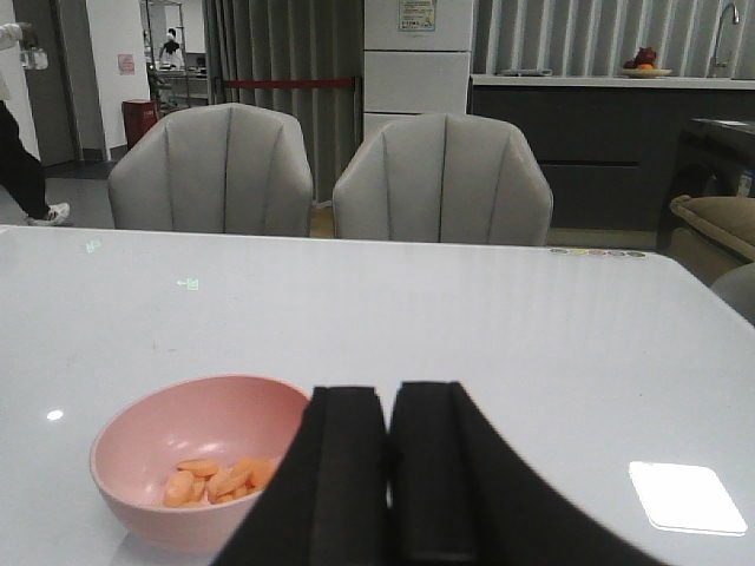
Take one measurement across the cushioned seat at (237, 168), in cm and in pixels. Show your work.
Real size: about 44.5 cm
Edges: (116, 164), (310, 171)
Apparent size = sqrt((310 - 116)^2 + (171 - 164)^2) = 194 px
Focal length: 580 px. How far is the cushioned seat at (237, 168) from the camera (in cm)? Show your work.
Distance = focal length * real size / apparent size = 580 * 44.5 / 194 = 133.0 cm
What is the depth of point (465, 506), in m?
0.082
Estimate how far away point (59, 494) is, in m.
0.386
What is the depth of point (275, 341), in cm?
59.8
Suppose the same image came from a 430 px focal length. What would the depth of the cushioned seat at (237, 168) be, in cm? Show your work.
Distance = focal length * real size / apparent size = 430 * 44.5 / 194 = 98.6 cm
